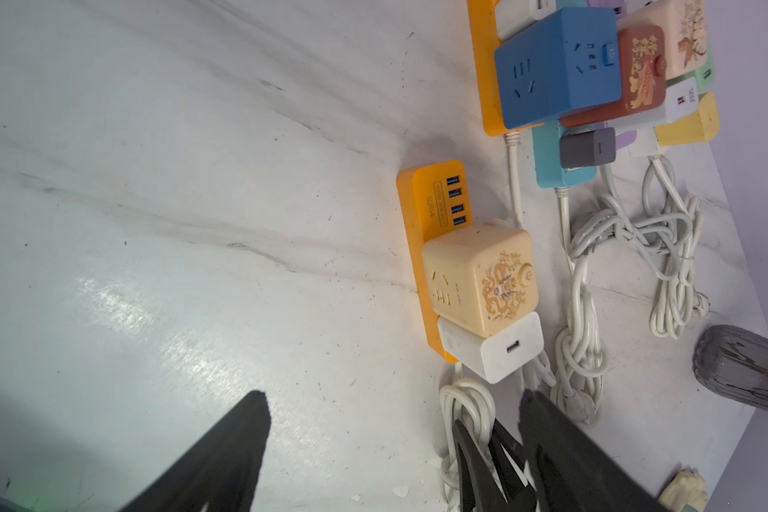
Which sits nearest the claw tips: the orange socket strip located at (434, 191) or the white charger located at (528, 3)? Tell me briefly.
The closer one is the orange socket strip.
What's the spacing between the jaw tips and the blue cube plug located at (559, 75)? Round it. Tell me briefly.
Close to 21 cm.
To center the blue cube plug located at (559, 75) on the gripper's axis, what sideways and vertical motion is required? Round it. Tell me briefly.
Go 11 cm right and 8 cm up.
